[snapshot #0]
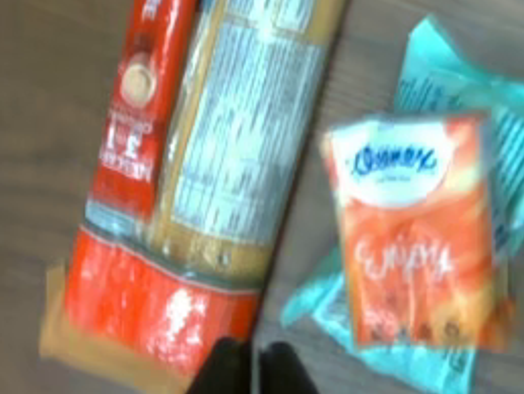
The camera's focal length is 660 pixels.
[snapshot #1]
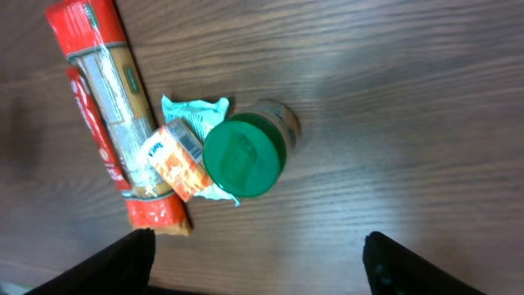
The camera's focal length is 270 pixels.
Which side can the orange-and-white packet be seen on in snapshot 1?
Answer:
left
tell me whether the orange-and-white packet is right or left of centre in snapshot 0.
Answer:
right
